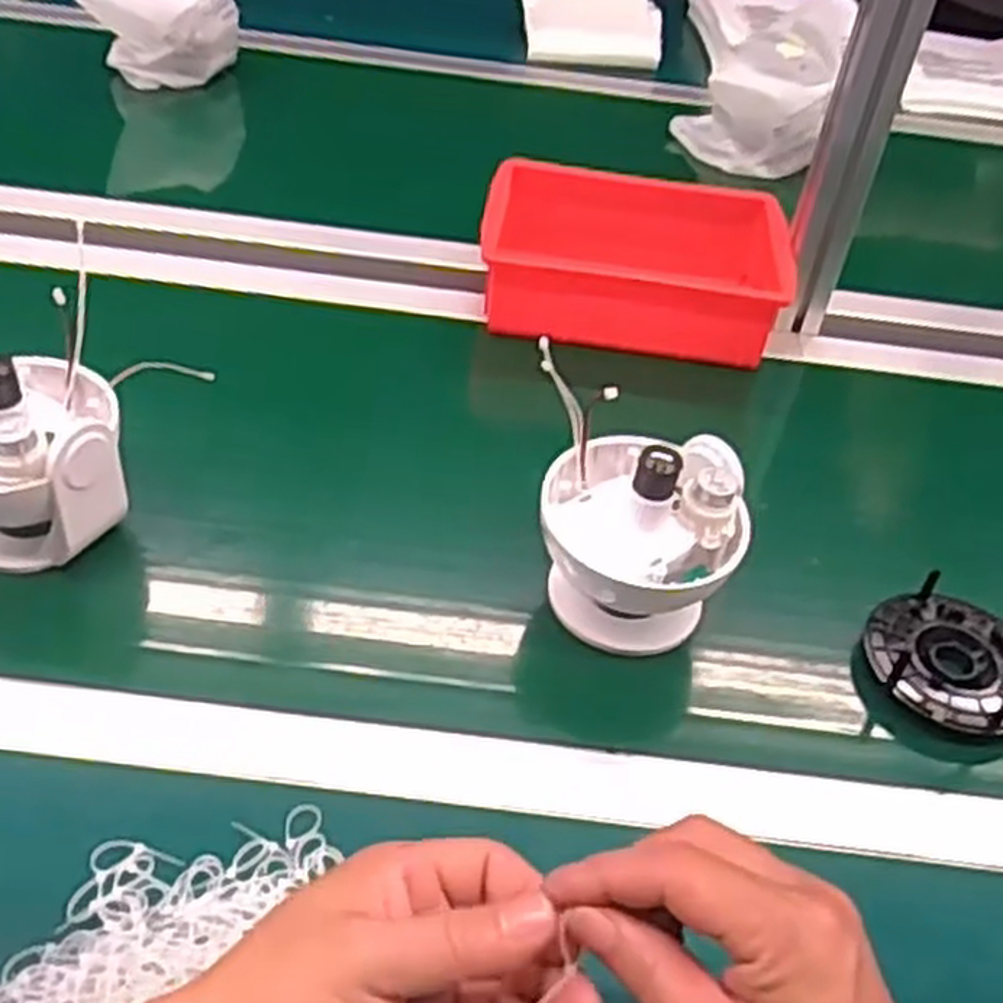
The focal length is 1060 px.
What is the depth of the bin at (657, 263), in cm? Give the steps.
Opposite edges: (480, 243), (796, 286)
Real span ≈ 26.3 cm
Span in the image = √((796 − 480)² + (286 − 243)²) = 319 px
Depth = focal length × real span / span in the image = 1060 × 26.3 / 319 = 87.4 cm
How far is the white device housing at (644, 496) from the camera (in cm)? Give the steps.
Opposite edges: (543, 336), (671, 650)
Real span ≈ 19.8 cm
Span in the image = √((671 − 543)² + (650 − 336)²) = 339 px
Depth = focal length × real span / span in the image = 1060 × 19.8 / 339 = 61.9 cm
